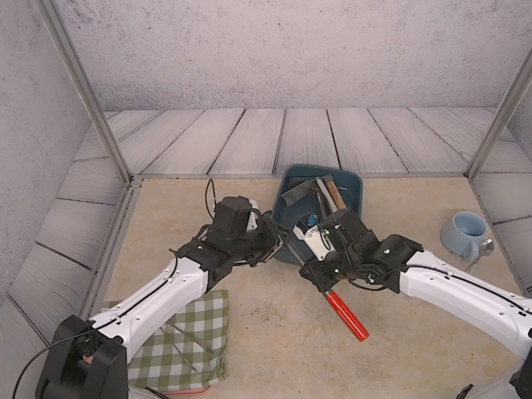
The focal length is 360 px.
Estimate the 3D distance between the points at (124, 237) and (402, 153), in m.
0.918
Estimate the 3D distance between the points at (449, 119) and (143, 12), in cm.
90.4
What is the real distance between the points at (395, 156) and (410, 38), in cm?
39.8
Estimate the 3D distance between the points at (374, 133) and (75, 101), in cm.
87.1
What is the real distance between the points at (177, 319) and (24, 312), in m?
0.322
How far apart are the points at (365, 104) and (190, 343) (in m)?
0.807
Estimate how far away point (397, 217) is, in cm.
112.2
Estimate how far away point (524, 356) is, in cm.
44.9
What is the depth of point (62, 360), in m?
0.434
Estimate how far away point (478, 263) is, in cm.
101.5
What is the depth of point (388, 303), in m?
0.938
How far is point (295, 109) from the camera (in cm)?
107.9
